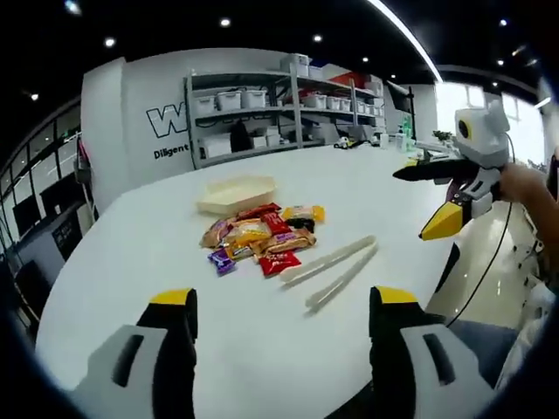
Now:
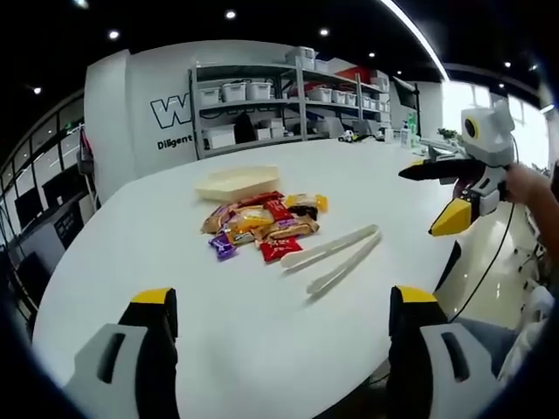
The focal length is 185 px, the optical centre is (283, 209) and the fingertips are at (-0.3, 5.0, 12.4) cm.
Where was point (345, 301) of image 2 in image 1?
[343, 313]
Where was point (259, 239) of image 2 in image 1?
[258, 254]
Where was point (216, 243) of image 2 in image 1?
[215, 258]
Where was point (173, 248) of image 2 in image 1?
[173, 262]
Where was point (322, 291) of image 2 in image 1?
[321, 304]
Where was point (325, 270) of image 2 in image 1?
[324, 283]
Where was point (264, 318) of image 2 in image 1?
[265, 332]
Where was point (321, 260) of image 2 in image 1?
[320, 273]
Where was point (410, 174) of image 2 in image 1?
[404, 175]
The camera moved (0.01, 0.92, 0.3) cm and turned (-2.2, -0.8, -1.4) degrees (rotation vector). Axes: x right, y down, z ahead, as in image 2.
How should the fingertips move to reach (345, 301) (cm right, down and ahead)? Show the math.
Same point in image 1: (343, 313)
Lens distortion: too large to triangulate
Depth by eye ≈ 14.5 cm
Right of the camera ≈ 5.6 cm
Down from the camera ≈ 8.3 cm
Offset = (right, down, depth) - fingertips = (5.6, 8.3, 14.5) - (-0.3, 5.0, 12.4) = (5.9, 3.3, 2.1) cm
Between the fingers? no
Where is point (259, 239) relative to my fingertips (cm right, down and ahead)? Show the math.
Same point in image 1: (258, 254)
Lens distortion: small
Without the rotation = (258, 254) rotated by (2.2, 0.8, 1.4) degrees = (260, 246)
Disparity in y = 246 - 239 = 7 px, too small to triangulate
Depth by eye ≈ 23.3 cm
Right of the camera = (x - centre x) × depth / focal length = (259 - 283) × 23.3 / 185 = -3.0 cm
Down from the camera = (y - centre y) × depth / focal length = (239 - 209) × 23.3 / 185 = 3.8 cm
Offset = (right, down, depth) - fingertips = (-3.0, 3.8, 23.3) - (-0.3, 5.0, 12.4) = (-2.7, -1.2, 10.9) cm
Between the fingers? no
